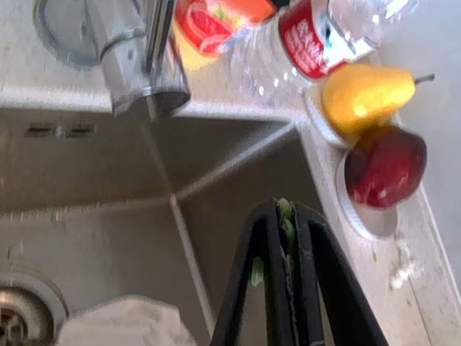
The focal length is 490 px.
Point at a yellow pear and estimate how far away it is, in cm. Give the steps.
Location: (362, 96)
Edges: (324, 113), (408, 72)
Apparent span = sqrt((408 - 324)^2 + (113 - 72)^2) = 93 px
Actual span ≈ 9.4 cm
Distance = focal length * actual span / apparent span = 490 * 9.4 / 93 = 49.5 cm
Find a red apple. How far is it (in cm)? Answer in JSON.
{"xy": [385, 168], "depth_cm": 49.4}
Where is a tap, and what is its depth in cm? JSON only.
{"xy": [124, 48], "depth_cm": 27.4}
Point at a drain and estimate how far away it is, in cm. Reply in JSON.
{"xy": [2, 328], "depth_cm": 48.4}
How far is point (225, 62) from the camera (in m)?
0.441
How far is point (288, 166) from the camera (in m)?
0.524
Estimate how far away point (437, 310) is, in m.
0.569
